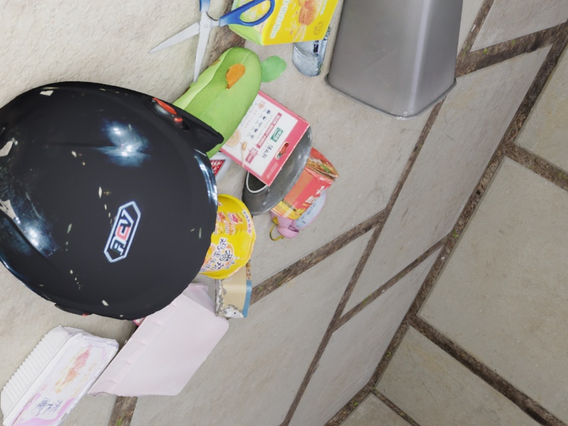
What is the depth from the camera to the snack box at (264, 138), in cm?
104.6
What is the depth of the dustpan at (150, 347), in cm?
119.3
